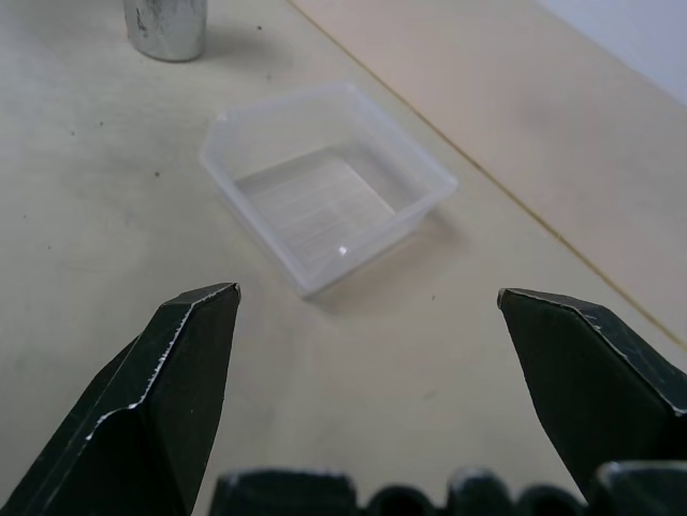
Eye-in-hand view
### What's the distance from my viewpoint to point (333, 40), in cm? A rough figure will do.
38 cm

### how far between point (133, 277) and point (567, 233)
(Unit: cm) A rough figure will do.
29 cm

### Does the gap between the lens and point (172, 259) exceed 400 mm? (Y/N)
N

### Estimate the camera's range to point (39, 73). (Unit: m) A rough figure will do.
0.26 m

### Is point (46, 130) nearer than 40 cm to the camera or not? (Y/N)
Y

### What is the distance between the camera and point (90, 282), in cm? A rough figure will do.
19 cm

